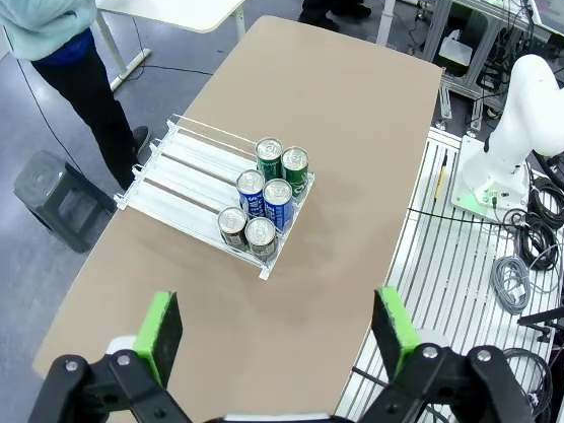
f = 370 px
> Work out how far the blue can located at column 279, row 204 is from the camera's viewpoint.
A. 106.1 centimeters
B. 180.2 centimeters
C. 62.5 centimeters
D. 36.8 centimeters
C
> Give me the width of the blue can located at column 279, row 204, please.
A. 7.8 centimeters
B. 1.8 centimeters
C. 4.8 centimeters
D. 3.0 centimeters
C
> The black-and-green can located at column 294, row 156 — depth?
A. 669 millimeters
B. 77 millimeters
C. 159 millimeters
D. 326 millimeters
A
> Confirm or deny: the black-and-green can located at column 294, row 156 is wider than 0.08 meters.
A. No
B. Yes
A
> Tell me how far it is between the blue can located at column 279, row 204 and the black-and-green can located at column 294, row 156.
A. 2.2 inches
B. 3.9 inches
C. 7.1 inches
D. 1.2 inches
B
